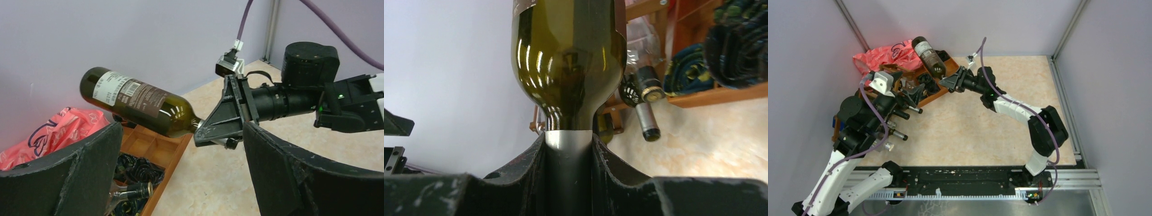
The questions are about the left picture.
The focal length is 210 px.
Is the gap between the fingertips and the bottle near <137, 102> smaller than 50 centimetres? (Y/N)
Y
